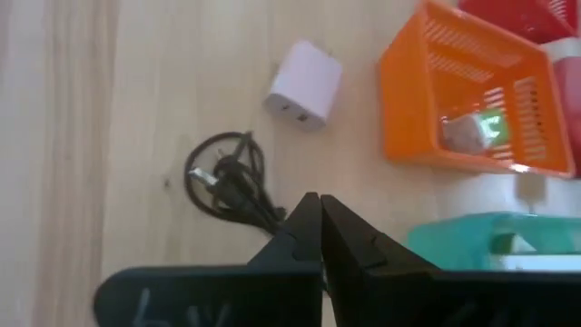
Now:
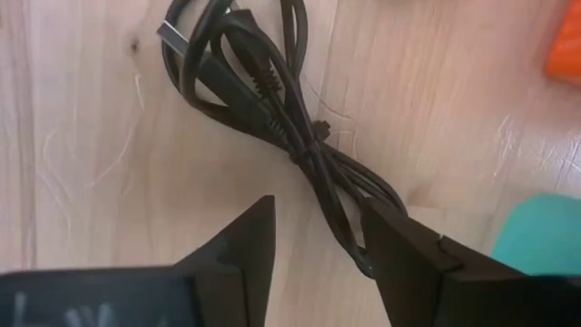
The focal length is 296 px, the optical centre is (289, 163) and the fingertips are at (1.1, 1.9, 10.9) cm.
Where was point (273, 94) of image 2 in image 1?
[251, 196]
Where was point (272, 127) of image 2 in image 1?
[256, 214]
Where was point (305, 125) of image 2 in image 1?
[273, 210]
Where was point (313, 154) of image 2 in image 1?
[280, 226]
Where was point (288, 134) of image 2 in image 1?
[264, 216]
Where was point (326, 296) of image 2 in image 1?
out of view
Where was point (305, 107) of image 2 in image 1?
[271, 201]
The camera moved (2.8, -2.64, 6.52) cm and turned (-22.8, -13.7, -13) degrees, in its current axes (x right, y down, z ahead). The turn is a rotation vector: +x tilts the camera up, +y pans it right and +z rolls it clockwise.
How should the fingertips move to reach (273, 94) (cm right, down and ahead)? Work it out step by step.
In image 1: (251, 196)
Lens distortion: small
With the camera's turn undone = (251, 196) rotated by (22.8, 13.7, 13) degrees = (330, 75)
Disparity in x = 330 - 273 = 57 px
Pixels from centre = 330 - 289 = 41 px
Depth = (focal length × move right - pixels from centre × move ahead) / disparity = (296 × 2.8 - 41 × 6.52) / 57 = (828.8 - 267.32) / 57 = 561.48 / 57 = 9.9 cm
Right of the camera = (x - centre x) × depth / focal length = (273 - 289) × 9.9 / 296 = -0.5 cm
Down from the camera = (y - centre y) × depth / focal length = (94 - 163) × 9.9 / 296 = -2.3 cm
Offset = (right, down, depth) - fingertips = (-0.5, -2.3, 9.9) - (1.1, 1.9, 10.9) = (-1.6, -4.2, -1.0) cm
Would the fingertips close on that exact spot? no
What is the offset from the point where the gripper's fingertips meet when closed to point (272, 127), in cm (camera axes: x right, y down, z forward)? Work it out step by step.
In image 1: (256, 214)
Lens distortion: small
With the camera's turn undone = (256, 214) rotated by (22.8, 13.7, 13) degrees = (330, 94)
Disparity in x = 330 - 272 = 58 px
Pixels from centre = 330 - 289 = 41 px
Depth = (focal length × move right - pixels from centre × move ahead) / disparity = (296 × 2.8 - 41 × 6.52) / 58 = (828.8 - 267.32) / 58 = 561.48 / 58 = 9.7 cm
Right of the camera = (x - centre x) × depth / focal length = (272 - 289) × 9.7 / 296 = -0.6 cm
Down from the camera = (y - centre y) × depth / focal length = (127 - 163) × 9.7 / 296 = -1.2 cm
Offset = (right, down, depth) - fingertips = (-0.6, -1.2, 9.7) - (1.1, 1.9, 10.9) = (-1.7, -3.1, -1.2) cm
Would the fingertips close on that exact spot? no
